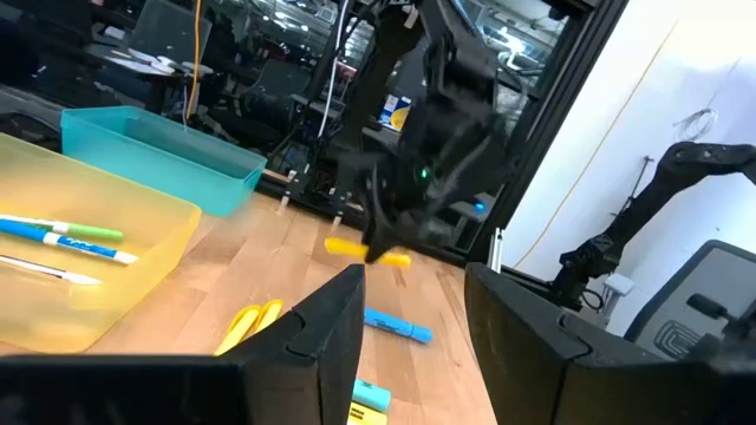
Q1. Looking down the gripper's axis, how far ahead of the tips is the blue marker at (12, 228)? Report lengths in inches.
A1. 8.9 inches

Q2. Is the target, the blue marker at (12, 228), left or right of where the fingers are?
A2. left

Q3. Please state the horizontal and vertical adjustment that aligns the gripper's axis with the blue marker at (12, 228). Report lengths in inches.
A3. left: 13.8 inches / down: 2.9 inches

